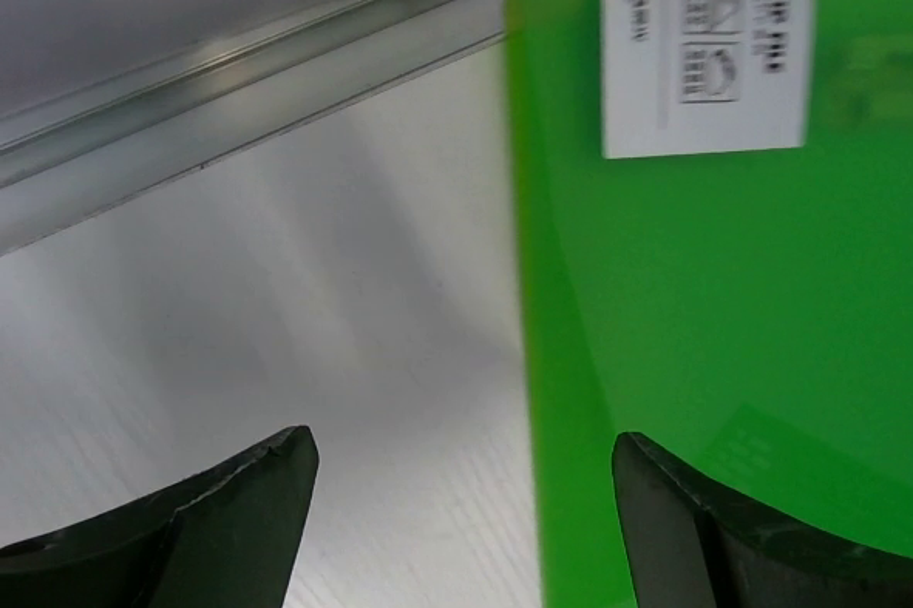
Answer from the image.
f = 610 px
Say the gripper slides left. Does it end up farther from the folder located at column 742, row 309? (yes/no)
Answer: Yes
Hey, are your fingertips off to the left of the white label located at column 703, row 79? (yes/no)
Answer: Yes
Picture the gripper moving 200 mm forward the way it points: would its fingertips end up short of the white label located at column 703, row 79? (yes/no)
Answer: No
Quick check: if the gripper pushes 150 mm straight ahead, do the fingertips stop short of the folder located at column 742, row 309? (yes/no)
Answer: No
